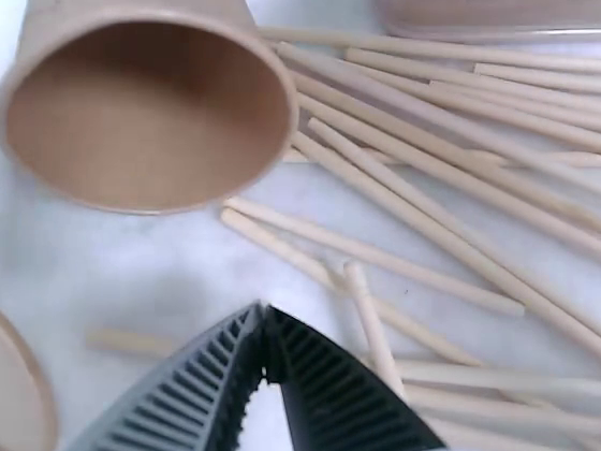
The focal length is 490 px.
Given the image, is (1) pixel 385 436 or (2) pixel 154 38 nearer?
(1) pixel 385 436

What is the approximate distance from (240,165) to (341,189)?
3.3cm

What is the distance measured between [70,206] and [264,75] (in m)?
0.08

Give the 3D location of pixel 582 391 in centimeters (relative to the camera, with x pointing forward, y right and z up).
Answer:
(14.0, 7.9, -4.7)

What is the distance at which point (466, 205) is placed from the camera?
153 millimetres

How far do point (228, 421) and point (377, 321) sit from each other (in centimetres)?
6.0

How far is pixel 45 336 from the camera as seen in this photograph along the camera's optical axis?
14.3 centimetres

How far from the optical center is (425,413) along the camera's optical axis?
0.14 m

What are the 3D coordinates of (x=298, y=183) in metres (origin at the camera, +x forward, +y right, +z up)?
(0.154, -0.001, 0.013)

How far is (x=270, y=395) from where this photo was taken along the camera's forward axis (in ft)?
0.46

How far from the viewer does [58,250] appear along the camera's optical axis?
0.15 m

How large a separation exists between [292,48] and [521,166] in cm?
8.2

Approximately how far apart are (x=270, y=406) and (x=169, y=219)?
0.06 m

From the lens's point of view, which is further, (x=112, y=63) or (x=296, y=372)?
(x=112, y=63)

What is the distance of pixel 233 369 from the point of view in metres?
0.10

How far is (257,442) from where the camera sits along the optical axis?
13.8 centimetres

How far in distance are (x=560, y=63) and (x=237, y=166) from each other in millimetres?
108

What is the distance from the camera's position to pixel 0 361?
0.422ft

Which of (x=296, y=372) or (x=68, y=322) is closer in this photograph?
(x=296, y=372)

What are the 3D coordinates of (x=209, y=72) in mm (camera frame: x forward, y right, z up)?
(151, -28, 47)

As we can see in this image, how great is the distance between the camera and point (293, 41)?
0.536 ft
